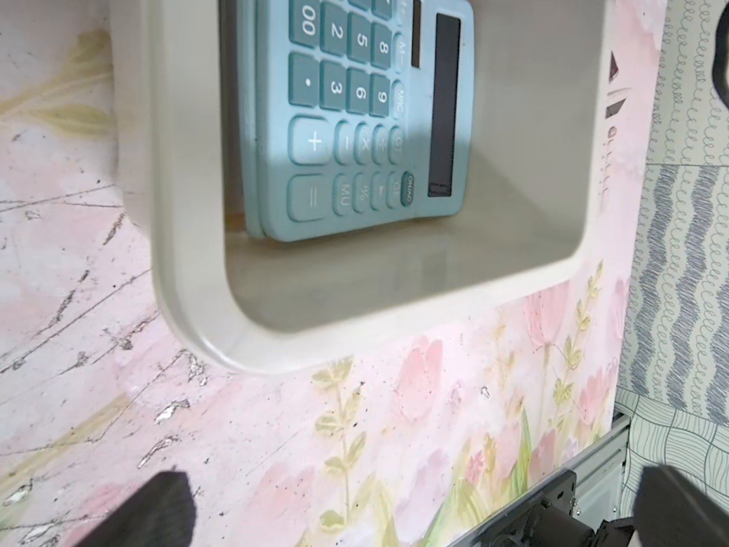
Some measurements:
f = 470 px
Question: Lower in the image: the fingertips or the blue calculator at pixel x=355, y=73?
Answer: the fingertips

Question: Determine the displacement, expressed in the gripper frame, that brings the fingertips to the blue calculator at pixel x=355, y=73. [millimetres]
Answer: left: 26; up: 51; forward: 154

